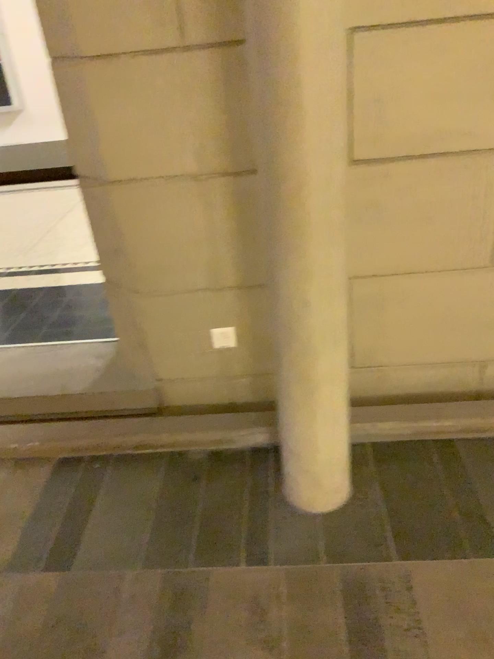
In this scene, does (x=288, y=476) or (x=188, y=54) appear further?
(x=288, y=476)

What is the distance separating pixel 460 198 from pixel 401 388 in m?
0.77

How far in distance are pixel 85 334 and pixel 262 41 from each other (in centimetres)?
216

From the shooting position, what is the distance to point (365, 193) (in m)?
1.82

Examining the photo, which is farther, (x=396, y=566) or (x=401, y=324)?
(x=401, y=324)

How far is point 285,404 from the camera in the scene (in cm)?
160

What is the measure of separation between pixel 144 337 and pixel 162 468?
51 centimetres

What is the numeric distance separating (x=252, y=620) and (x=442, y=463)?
0.82 metres

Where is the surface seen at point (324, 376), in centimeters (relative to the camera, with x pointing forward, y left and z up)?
(149, -21, -15)

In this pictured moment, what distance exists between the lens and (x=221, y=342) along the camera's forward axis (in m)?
2.13

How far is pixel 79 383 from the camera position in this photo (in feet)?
7.60

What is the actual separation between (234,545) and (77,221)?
3599 mm

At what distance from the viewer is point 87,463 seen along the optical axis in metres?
2.03

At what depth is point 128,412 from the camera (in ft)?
7.46

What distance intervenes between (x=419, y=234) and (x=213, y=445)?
1040 mm

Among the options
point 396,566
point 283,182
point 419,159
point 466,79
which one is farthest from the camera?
point 419,159

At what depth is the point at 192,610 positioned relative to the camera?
1474 millimetres

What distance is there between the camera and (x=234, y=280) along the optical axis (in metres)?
2.00

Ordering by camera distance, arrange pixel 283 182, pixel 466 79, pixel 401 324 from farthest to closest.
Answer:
1. pixel 401 324
2. pixel 466 79
3. pixel 283 182

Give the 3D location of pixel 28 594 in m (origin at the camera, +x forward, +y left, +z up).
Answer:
(1.57, 0.62, -0.78)

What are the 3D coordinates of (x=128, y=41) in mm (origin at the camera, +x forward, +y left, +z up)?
(1621, 347, 832)

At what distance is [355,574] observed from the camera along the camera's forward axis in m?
1.51

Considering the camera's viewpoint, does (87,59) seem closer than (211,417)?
Yes
